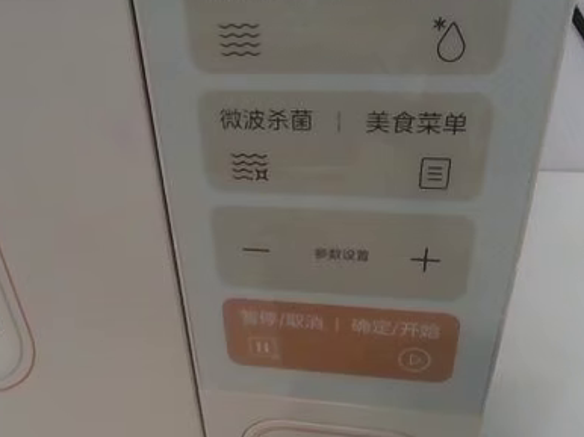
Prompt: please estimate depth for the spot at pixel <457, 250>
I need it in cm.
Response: Roughly 13.8 centimeters.

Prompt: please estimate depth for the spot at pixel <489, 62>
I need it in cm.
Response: Roughly 11.6 centimeters.

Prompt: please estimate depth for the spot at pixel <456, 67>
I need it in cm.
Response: Roughly 11.7 centimeters.

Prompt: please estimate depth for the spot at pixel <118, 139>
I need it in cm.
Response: Roughly 13.7 centimeters.

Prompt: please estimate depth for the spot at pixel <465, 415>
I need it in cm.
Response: Roughly 16.4 centimeters.

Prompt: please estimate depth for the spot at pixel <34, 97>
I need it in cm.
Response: Roughly 13.5 centimeters.

